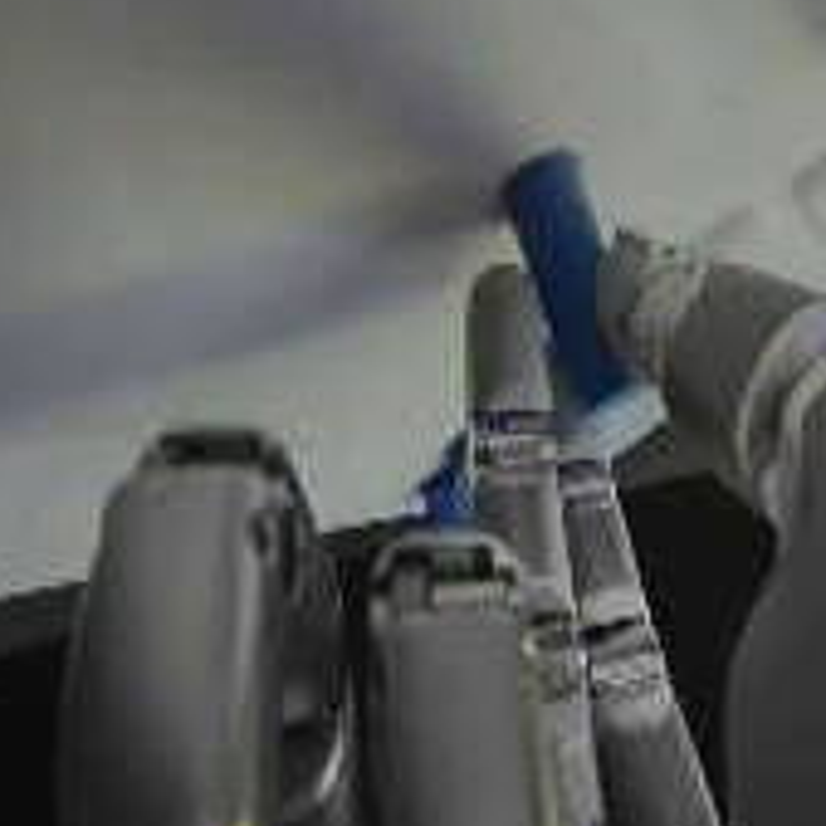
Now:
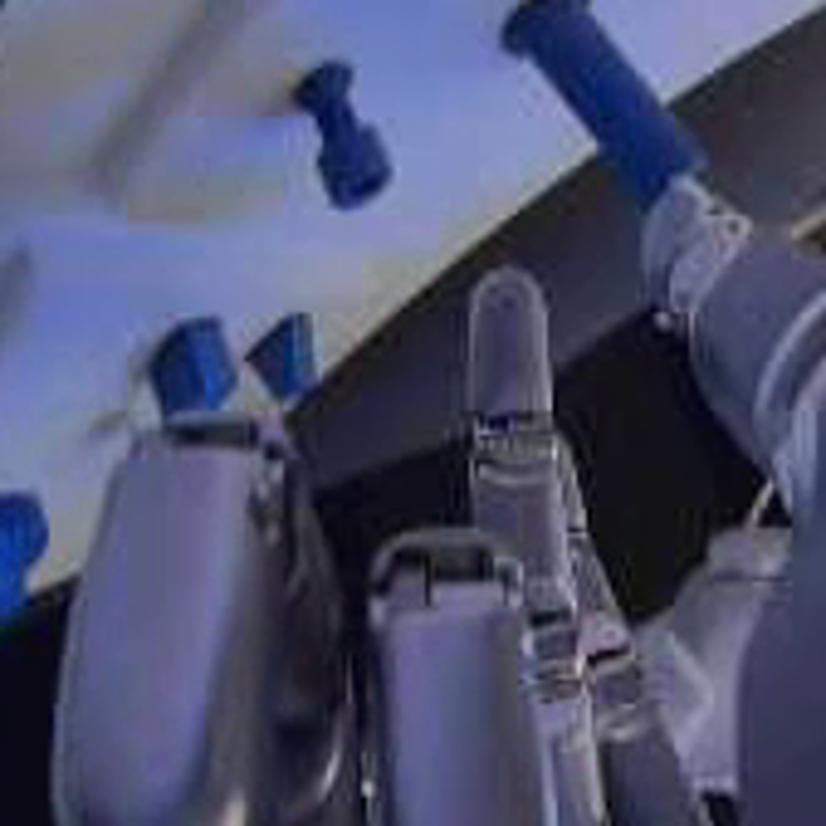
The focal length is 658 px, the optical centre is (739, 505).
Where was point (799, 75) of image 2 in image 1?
out of view
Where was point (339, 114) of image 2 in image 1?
out of view
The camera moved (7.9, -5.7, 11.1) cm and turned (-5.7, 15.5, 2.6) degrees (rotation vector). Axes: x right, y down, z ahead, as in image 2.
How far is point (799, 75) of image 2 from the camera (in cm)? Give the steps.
Same point in image 1: out of view, so can't triangulate
Depth by eye ~ 28.5 cm
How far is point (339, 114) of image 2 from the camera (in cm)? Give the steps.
Same point in image 1: out of view, so can't triangulate
Depth by eye ~ 10.1 cm
